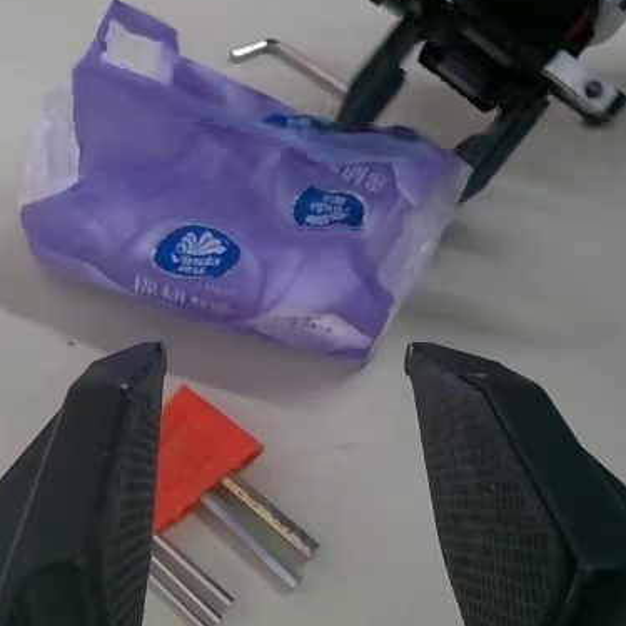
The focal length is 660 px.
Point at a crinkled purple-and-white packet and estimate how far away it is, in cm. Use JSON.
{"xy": [181, 191], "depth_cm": 20.7}
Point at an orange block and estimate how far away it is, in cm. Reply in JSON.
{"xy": [206, 449], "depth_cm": 18.1}
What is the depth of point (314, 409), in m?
0.193
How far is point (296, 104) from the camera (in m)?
0.282
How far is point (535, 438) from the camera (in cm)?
7.0
